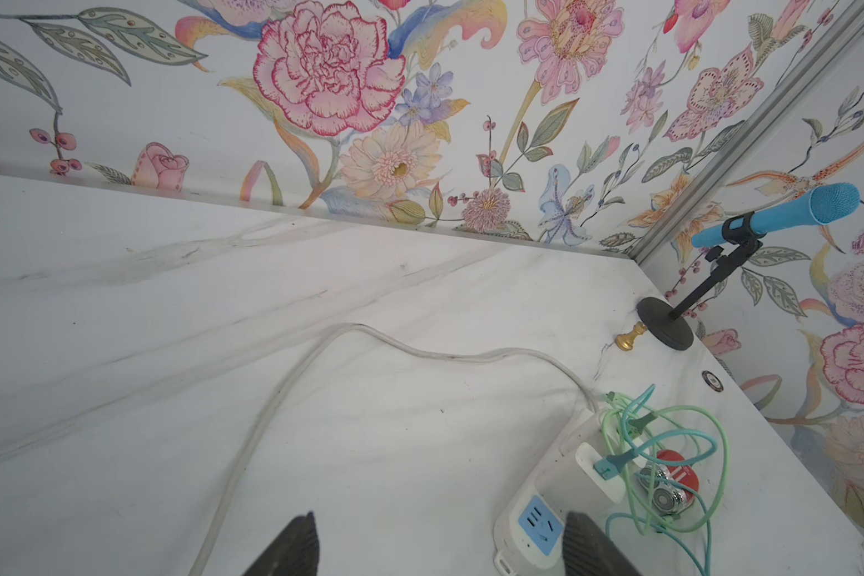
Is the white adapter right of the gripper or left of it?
right
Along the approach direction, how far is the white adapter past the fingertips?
159 millimeters
